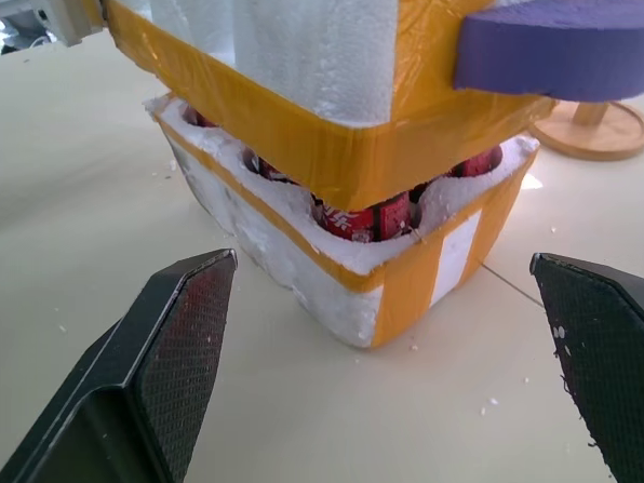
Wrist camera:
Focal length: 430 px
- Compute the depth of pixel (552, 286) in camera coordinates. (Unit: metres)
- Its depth is about 0.094 m.
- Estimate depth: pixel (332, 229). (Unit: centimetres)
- 23.6 cm from the camera.
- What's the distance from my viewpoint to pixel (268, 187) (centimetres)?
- The depth is 26.1 cm.
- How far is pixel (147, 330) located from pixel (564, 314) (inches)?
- approx 3.2 in
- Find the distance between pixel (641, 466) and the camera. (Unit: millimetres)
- It's roughly 65 mm from the lens.
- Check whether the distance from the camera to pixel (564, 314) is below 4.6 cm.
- No
